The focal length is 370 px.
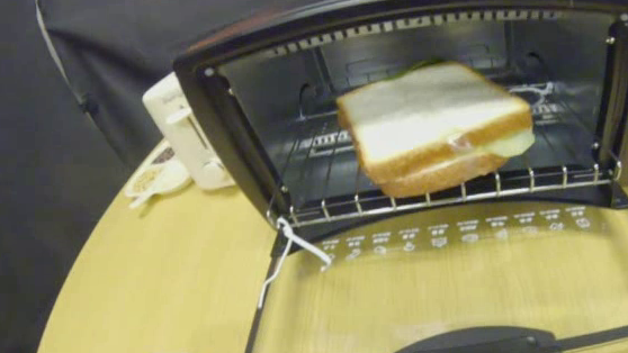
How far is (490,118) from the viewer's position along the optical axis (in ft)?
0.668

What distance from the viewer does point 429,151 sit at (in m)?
0.210

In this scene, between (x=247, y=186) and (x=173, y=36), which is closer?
(x=247, y=186)

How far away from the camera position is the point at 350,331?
0.687 feet

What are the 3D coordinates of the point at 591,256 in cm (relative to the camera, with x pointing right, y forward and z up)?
(18.0, 18.7, -5.3)

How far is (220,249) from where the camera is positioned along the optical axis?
1.084 ft

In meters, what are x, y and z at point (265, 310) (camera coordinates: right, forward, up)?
(-0.039, 0.248, -0.106)

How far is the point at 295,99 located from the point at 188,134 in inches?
4.33

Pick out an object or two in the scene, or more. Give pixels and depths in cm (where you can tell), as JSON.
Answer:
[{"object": "door handle", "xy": [475, 352], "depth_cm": 15.1}, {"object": "wire rack", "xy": [447, 192]}, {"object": "oven door", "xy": [468, 293], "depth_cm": 20.2}, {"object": "white cord", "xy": [314, 250]}, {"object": "sandwich", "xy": [436, 125], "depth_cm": 21.8}, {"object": "white appliance", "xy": [182, 130], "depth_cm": 35.1}]

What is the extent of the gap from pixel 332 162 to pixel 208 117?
0.394 feet

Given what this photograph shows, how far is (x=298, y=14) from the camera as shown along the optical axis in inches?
6.73

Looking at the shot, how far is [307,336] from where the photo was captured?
0.217m

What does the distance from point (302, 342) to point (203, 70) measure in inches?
7.85

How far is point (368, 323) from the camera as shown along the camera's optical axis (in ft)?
0.690

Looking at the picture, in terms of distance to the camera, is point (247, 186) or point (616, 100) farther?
point (247, 186)

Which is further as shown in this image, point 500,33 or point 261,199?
point 500,33

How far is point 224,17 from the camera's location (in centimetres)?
65.4

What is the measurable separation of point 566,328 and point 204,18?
79.0 cm
